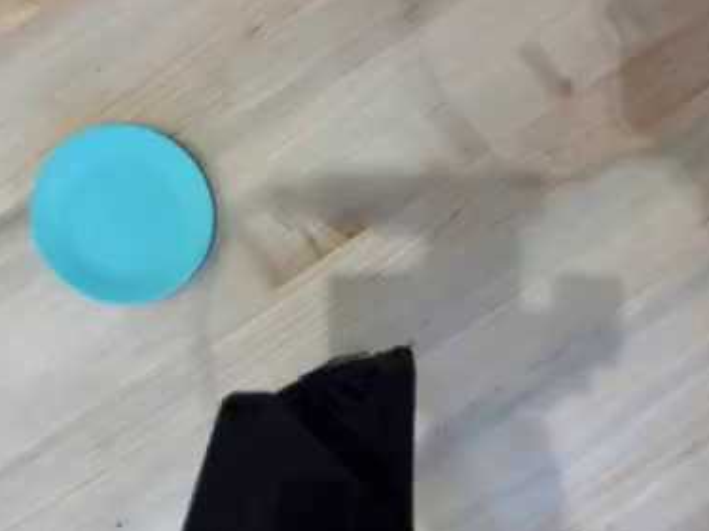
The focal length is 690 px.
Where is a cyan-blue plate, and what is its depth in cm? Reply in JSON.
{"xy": [122, 196], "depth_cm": 44.5}
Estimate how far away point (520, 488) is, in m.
0.48
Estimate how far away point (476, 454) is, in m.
0.47
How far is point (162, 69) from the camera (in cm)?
44.5
